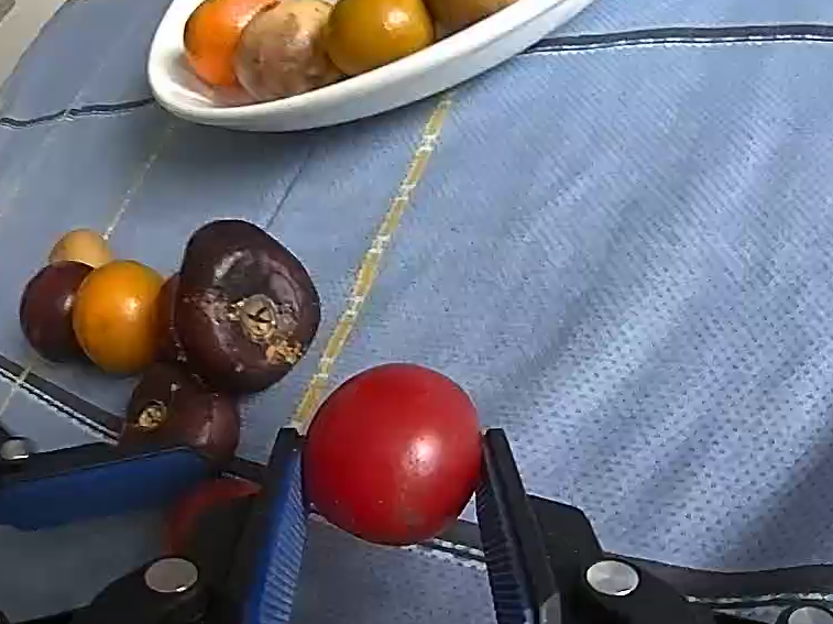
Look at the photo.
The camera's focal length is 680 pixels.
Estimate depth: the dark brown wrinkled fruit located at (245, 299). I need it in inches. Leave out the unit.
7.0
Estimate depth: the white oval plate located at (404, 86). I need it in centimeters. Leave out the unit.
20.0
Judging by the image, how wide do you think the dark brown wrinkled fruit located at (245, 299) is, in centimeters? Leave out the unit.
4.2
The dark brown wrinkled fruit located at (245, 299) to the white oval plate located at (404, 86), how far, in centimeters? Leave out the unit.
8.0
